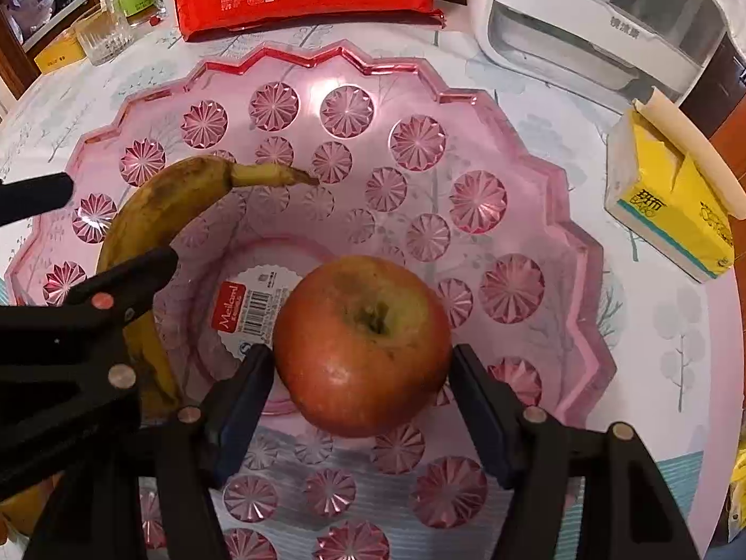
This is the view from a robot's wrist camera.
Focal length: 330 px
Q1. Measuring in pixels up from the bottom edge of the photo, is the banana at a greater height than the red apple?
A1. Yes

Q2. If each object's y is its pixel distance from the top edge of the image, which is farther from zero, the banana or the red apple?
A2. The red apple

Q3. Which image direction, right or left, takes a centred tool toward the banana?
A3. Left

Q4. Would `dist(the red apple) > dist(the banana)` evaluate to true, with dist measured from the camera?
A4. No

Q5. Is the banana's pixel x-coordinate greater than half the image width?
A5. No

